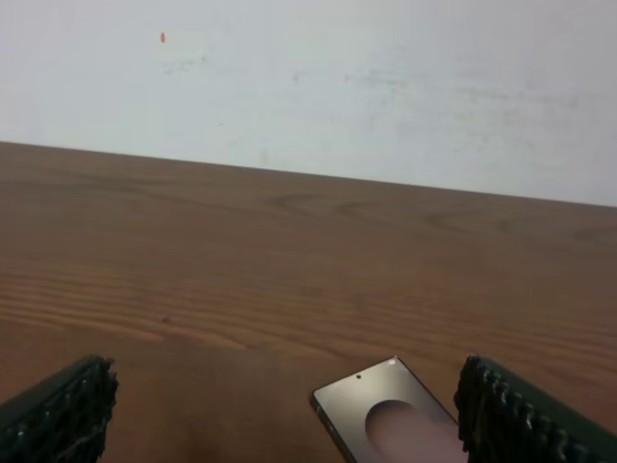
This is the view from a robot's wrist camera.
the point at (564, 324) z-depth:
392 millimetres
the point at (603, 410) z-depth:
312 millimetres
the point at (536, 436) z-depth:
73 millimetres
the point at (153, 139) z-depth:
610 millimetres
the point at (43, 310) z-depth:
329 millimetres
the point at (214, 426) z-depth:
264 millimetres
